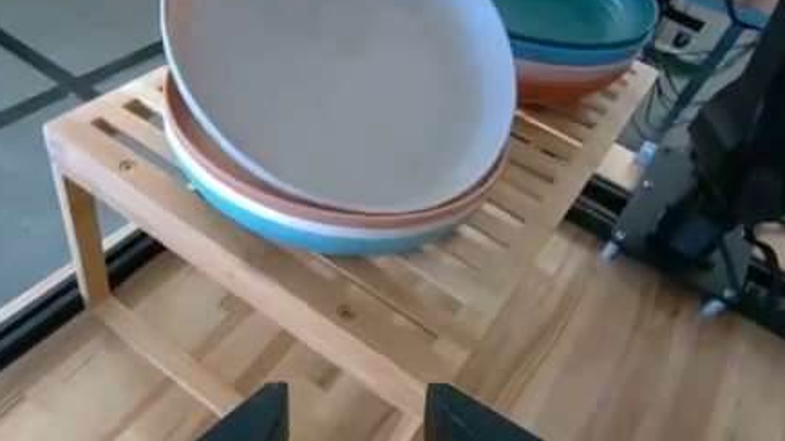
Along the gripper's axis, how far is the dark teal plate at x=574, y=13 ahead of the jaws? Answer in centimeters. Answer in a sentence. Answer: Along where the gripper points, the separation between its tips and the dark teal plate at x=574, y=13 is 37.2 cm.
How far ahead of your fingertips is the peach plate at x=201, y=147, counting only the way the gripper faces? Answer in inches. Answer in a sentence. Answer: Depth-wise, along the approach, the peach plate at x=201, y=147 lies in front of the fingers by 7.3 in.
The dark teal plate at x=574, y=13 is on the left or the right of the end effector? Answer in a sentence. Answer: To line up with the dark teal plate at x=574, y=13, the gripper must shift right.
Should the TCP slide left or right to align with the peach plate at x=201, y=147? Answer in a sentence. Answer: Relative to the end effector, the peach plate at x=201, y=147 falls on the left.
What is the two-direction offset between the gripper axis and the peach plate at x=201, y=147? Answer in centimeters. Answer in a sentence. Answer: The alignment correction needed for the peach plate at x=201, y=147 in the end effector's frame is 6.2 cm left and 3.3 cm up.
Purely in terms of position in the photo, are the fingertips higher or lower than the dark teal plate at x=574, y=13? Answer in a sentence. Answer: The fingertips are lower in the photo.
